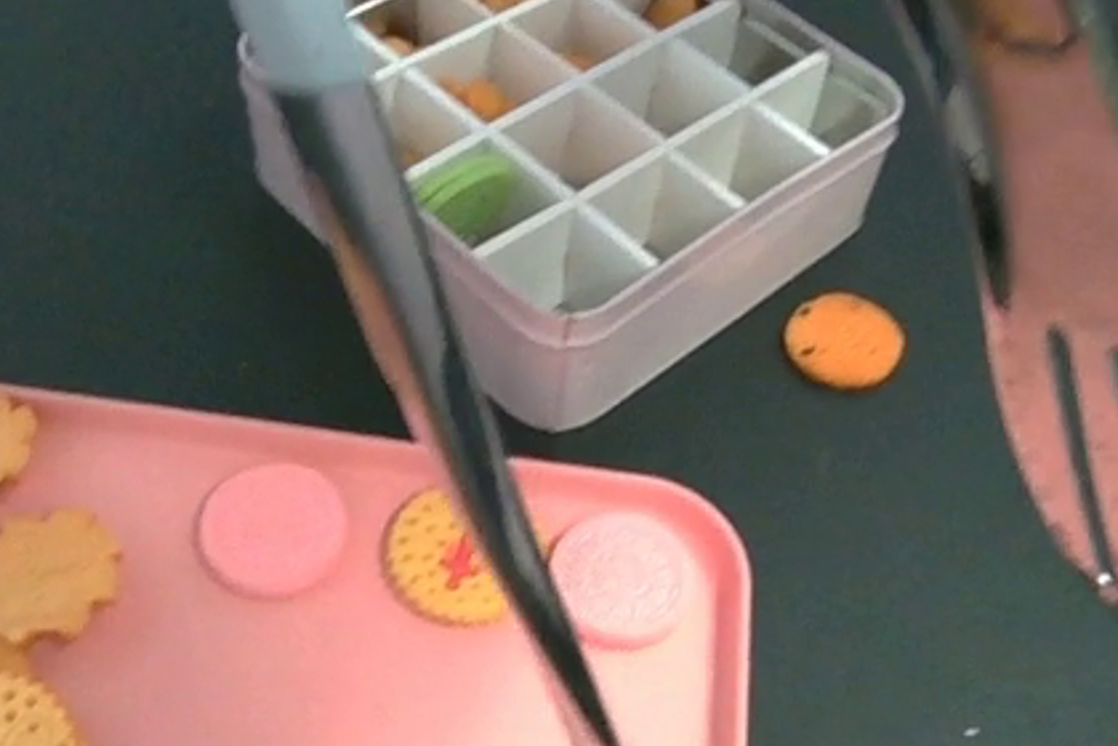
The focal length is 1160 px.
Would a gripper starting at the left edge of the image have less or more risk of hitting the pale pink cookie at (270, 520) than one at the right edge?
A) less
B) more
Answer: B
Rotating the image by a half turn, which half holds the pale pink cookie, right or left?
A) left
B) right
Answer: B
